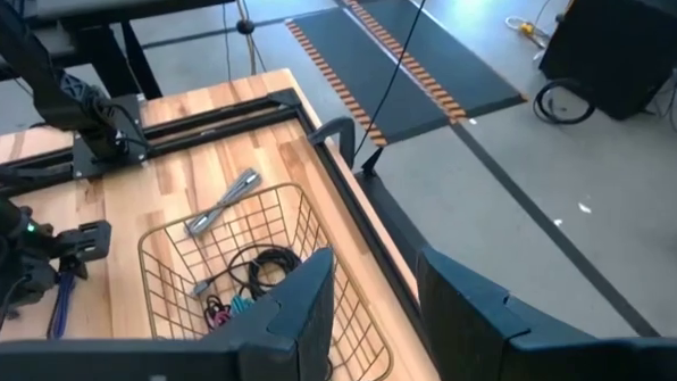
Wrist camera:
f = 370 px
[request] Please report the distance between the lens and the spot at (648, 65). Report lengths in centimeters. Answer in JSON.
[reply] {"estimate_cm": 190}
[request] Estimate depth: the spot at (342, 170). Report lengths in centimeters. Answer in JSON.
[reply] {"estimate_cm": 70}
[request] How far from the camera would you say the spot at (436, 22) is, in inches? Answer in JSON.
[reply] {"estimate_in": 113}
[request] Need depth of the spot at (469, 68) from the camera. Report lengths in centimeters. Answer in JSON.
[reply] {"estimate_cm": 248}
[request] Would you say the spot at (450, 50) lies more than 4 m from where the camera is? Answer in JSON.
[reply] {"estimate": false}
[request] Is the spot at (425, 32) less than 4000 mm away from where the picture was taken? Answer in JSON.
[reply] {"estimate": true}
